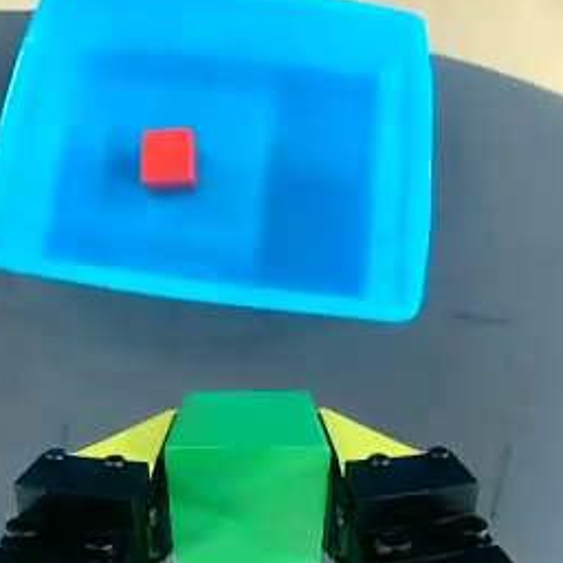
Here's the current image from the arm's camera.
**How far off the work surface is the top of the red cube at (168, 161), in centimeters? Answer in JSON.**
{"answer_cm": 3.6}

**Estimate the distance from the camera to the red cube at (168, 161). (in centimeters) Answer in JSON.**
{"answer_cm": 25.4}

